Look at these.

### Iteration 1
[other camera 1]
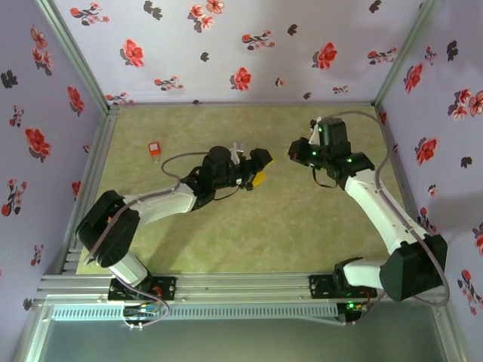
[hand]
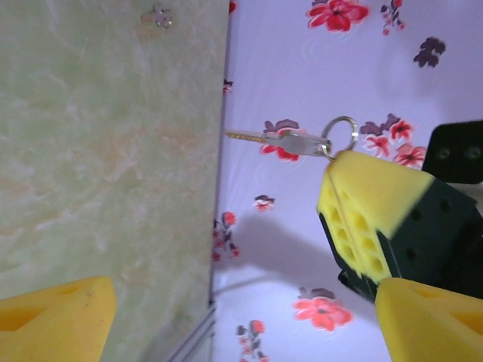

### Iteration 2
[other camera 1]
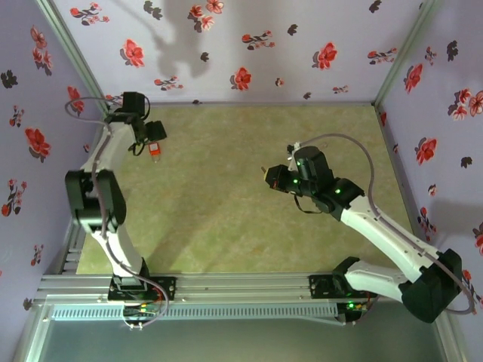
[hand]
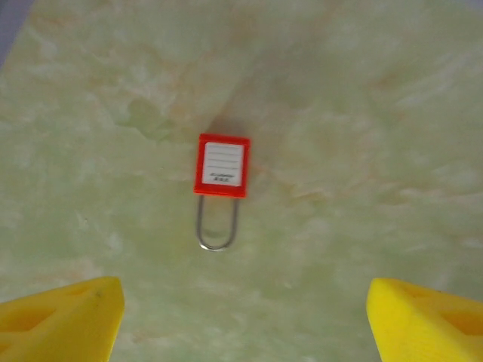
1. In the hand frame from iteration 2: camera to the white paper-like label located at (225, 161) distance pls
21.8 centimeters
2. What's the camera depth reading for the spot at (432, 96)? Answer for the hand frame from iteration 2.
26.3 centimeters
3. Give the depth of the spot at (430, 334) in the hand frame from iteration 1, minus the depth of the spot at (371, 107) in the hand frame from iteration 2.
-18.7 centimeters
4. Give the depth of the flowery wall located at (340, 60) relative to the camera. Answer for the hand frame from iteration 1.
59.7 centimeters
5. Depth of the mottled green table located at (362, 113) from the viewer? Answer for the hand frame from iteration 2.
25.5 centimeters
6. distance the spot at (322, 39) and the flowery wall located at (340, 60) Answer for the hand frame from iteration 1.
5.7 centimeters
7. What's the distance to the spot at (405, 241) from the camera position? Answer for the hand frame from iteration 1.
12.6 centimeters
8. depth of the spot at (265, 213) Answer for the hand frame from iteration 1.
64.3 centimeters
